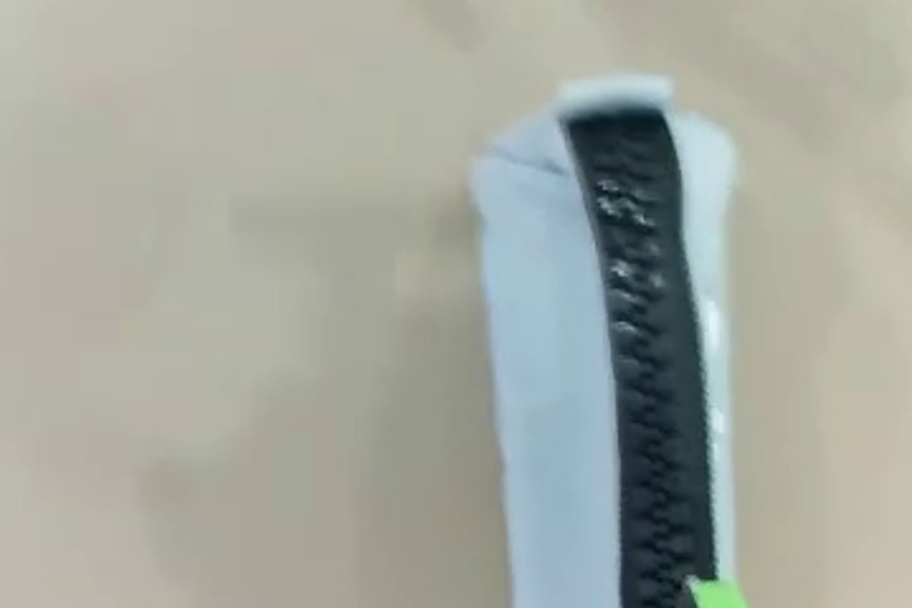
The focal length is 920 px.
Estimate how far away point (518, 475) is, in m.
0.305
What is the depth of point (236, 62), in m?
0.307
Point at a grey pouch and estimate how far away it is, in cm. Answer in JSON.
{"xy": [604, 193], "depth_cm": 22.0}
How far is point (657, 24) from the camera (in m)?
0.289
